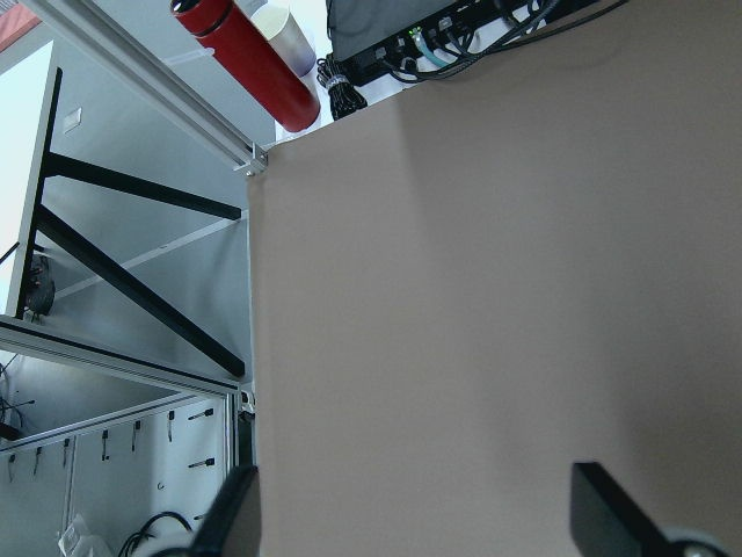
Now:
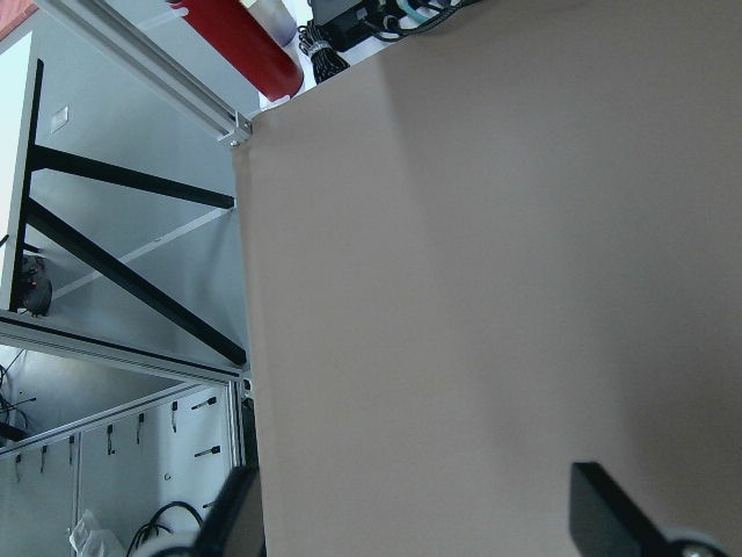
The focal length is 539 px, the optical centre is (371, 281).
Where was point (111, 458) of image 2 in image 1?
[105, 464]
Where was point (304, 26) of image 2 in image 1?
[323, 59]
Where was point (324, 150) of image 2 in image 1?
[337, 186]
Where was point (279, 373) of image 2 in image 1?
[283, 405]
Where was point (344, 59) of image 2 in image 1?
[361, 94]
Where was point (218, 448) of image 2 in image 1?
[212, 460]
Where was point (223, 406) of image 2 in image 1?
[219, 418]
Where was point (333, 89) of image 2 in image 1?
[350, 127]
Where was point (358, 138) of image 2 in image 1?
[372, 177]
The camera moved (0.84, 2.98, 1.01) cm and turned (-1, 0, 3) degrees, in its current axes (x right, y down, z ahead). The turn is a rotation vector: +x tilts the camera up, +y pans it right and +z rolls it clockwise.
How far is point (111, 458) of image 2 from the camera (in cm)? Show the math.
Same point in image 1: (105, 464)
Lens distortion: small
Corrected for the turn = (105, 464) rotated by (1, 0, -3) degrees = (116, 467)
Disparity in y = 467 - 458 = 9 px, too small to triangulate
Estimated depth ≈ 167.7 cm
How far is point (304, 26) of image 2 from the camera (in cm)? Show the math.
Same point in image 1: (323, 59)
Lens distortion: small
Corrected for the turn = (323, 59) rotated by (1, 0, -3) degrees = (311, 51)
Disparity in y = 51 - 26 = 25 px
Pixels from centre = 51 - 281 = -230 px
Depth = (focal length * move down - pixels from centre * move ahead) / disparity = (539 * 2.98 - (-230) * 1.01) / 25 = (1606.22 - (-232.3)) / 25 = 1838.52 / 25 = 73.5 cm
